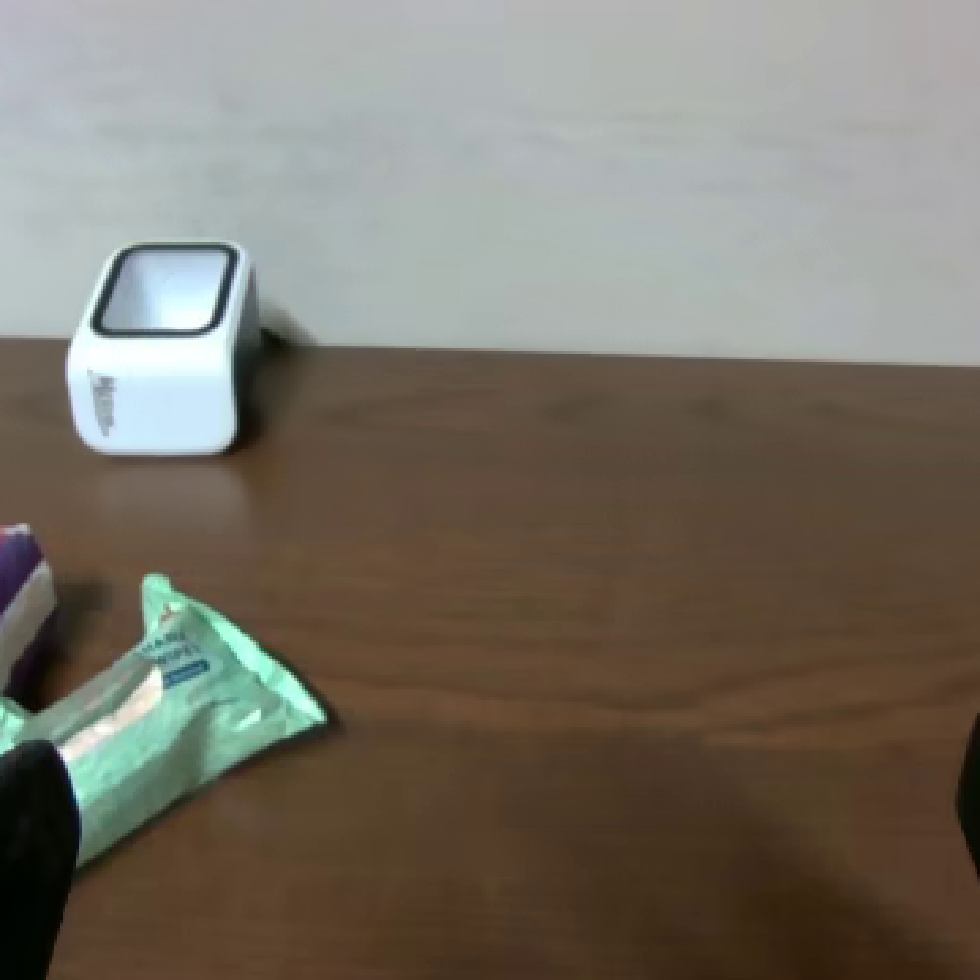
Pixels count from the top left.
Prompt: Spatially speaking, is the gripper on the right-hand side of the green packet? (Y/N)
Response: Y

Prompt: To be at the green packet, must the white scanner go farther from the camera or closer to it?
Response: Closer

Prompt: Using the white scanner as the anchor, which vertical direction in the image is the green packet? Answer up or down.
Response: Down

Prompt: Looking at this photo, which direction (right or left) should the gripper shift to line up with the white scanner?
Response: Left

